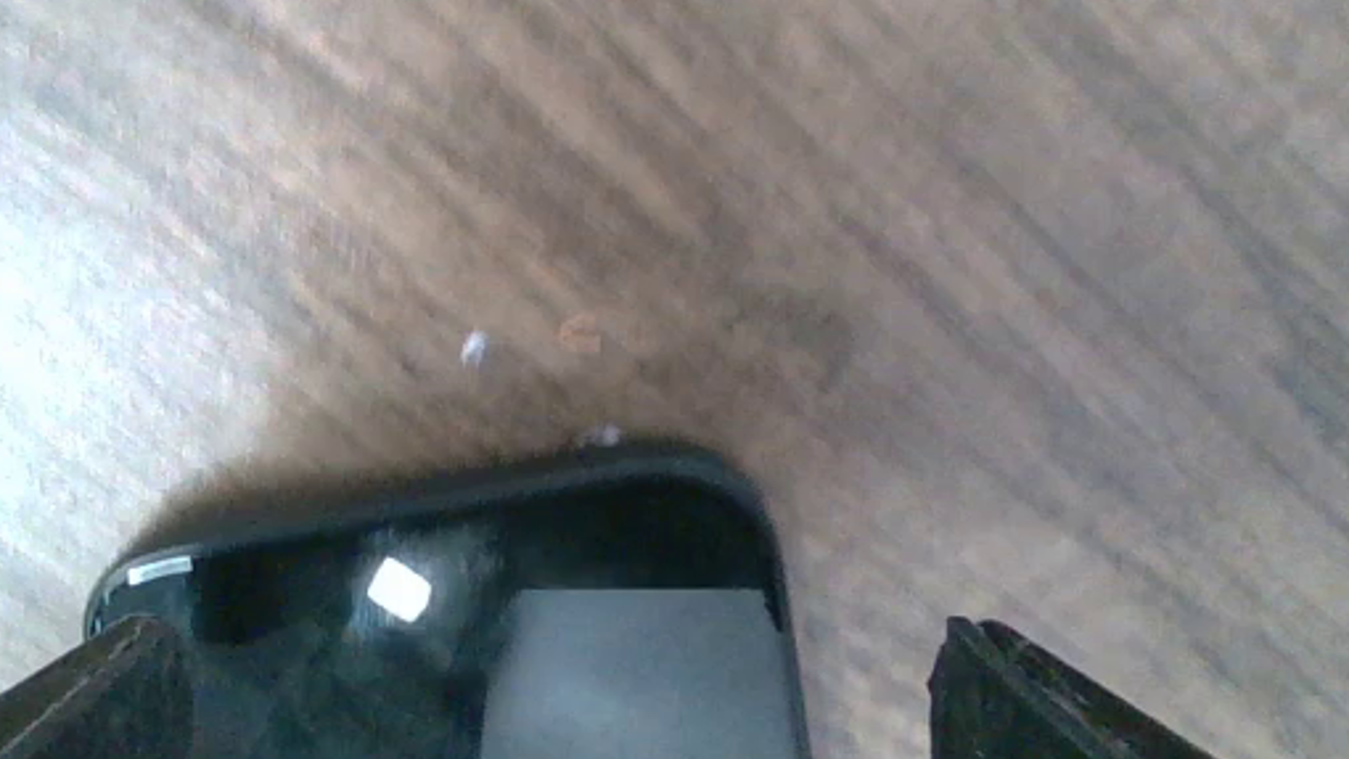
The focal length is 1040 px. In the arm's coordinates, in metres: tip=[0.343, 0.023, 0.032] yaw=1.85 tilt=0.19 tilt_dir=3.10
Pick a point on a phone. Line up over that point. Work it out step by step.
Phone: at (503, 712)
Going straight down, the gripper lands at: (558, 621)
Error right in the image ≈ -0.005 m
Error up in the image ≈ -0.011 m
Image right, in the arm's axes = (cos(yaw), sin(yaw)) = (cos(1.85), sin(1.85)) = (-0.276, 0.961)
Image up, in the arm's axes = (-sin(yaw), cos(yaw)) = (-0.961, -0.276)
Move = error right × image right + error up × image up = -0.005 × (-0.276, 0.961) + (-0.011) × (-0.961, -0.276) = (0.012, -0.002) m
Goal = tip + move = (0.343, 0.023) + (0.012, -0.002) = (0.355, 0.021) m
Length of the move = √(0.012² + (-0.002)²) = 0.012 m
Lined up to begin with (within 0.02 m)? 0.012 < 0.02, so yes
